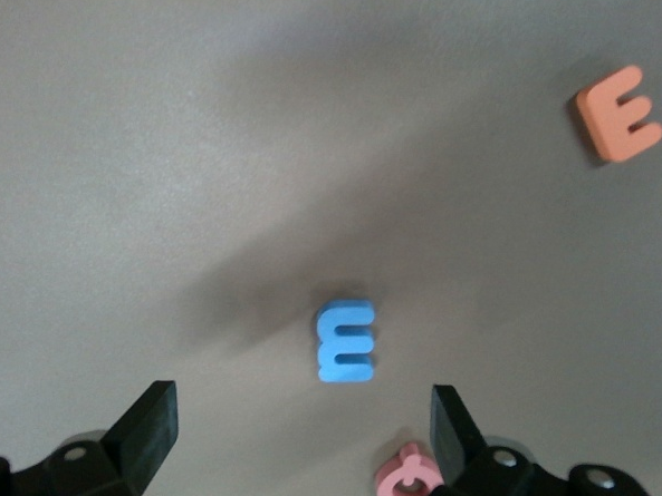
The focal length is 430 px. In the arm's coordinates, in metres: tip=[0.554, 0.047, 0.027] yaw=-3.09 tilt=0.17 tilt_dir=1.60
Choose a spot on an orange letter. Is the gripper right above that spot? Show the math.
Orange letter: at (612, 117)
Spot straight below the gripper: (309, 358)
Offset right in the picture: about 0.117 m
Offset up in the picture: about 0.103 m
Picture right, in the arm's axes = (cos(yaw), sin(yaw)) = (cos(-3.09), sin(-3.09)) = (-0.999, -0.052)
Picture up, in the arm's axes = (-sin(yaw), cos(yaw)) = (0.052, -0.999)
Move = offset right * picture right + offset up * picture up = 0.117 * (-0.999, -0.052) + 0.103 * (0.052, -0.999) = (-0.112, -0.109) m
Goal = tip + move = (0.554, 0.047) + (-0.112, -0.109) = (0.442, -0.062) m
Length of the move = sqrt((-0.112)^2 + (-0.109)^2) = 0.156 m
Lined up (within 0.02 m)? 0.156 >= 0.02, so no
